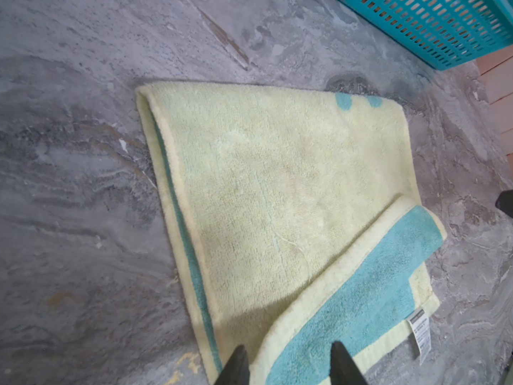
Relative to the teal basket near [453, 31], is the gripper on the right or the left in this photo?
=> left
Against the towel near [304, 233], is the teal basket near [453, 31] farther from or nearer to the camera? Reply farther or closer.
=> farther
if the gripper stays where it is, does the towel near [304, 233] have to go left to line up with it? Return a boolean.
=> true
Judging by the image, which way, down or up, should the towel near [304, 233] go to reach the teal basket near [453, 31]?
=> up
